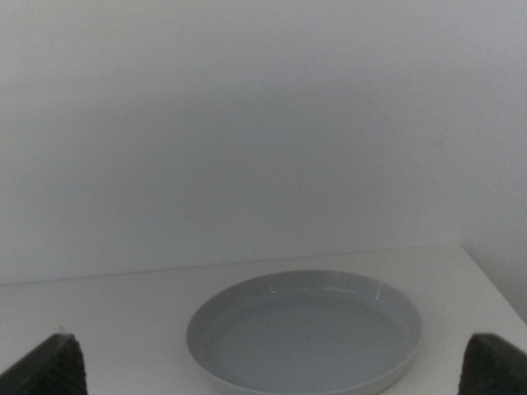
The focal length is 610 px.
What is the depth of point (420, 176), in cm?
62.2
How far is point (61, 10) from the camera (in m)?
0.567
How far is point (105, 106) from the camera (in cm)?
59.8
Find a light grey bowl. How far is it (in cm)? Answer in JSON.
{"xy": [304, 338], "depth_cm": 50.4}
